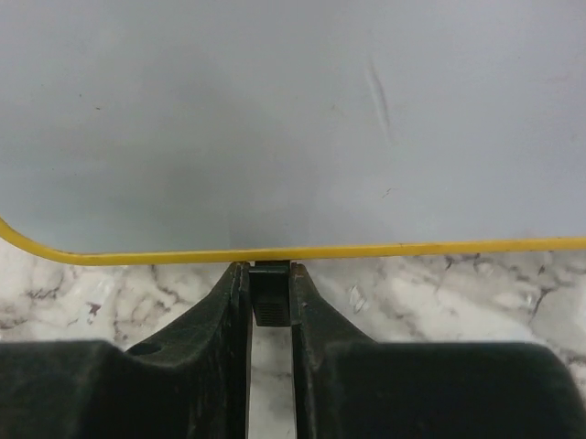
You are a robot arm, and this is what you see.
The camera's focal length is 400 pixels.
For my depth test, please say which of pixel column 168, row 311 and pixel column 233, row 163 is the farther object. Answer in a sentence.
Of pixel column 168, row 311 and pixel column 233, row 163, the more remote from the camera is pixel column 168, row 311.
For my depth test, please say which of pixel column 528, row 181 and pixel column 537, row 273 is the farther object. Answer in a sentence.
Of pixel column 528, row 181 and pixel column 537, row 273, the more remote from the camera is pixel column 537, row 273.
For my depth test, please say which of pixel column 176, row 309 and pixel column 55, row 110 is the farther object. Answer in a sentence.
Of pixel column 176, row 309 and pixel column 55, row 110, the more remote from the camera is pixel column 176, row 309.
